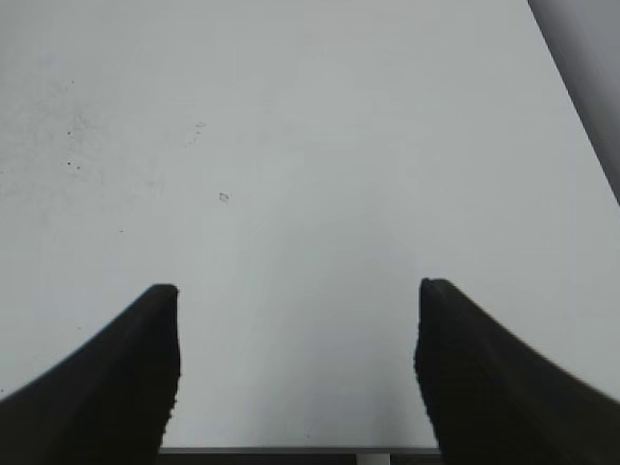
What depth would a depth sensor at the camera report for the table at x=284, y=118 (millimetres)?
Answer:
469
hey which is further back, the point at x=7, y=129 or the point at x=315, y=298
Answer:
point at x=7, y=129
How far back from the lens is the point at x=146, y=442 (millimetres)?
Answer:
99
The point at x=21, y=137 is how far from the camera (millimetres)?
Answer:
442
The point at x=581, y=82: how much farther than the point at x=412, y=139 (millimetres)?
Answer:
96
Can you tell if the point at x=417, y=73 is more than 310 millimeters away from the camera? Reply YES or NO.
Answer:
YES.
